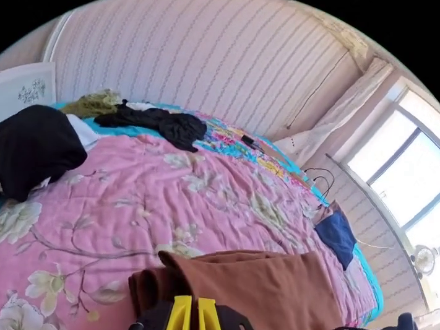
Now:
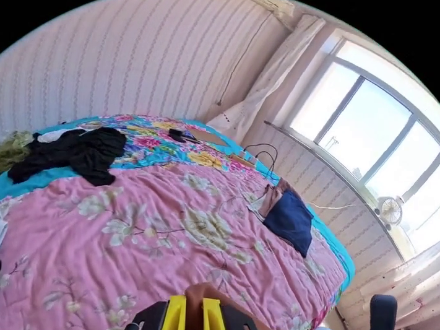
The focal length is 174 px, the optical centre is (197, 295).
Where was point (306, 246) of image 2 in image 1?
[348, 260]
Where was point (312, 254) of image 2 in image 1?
[351, 271]
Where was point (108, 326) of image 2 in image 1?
[172, 239]
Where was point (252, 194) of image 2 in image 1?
[307, 205]
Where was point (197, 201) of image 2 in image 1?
[263, 190]
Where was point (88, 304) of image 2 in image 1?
[158, 216]
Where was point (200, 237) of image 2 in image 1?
[261, 215]
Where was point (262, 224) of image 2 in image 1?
[313, 229]
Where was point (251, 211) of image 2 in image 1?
[305, 216]
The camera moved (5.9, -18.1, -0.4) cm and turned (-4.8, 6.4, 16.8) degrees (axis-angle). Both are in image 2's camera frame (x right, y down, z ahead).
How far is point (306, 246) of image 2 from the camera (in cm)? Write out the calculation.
Match in image 1: (348, 260)
Lens distortion: too large to triangulate
Depth: about 68.8 cm
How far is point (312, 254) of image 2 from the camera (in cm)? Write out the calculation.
Match in image 1: (351, 271)
Lens distortion: too large to triangulate
Depth: about 73.1 cm
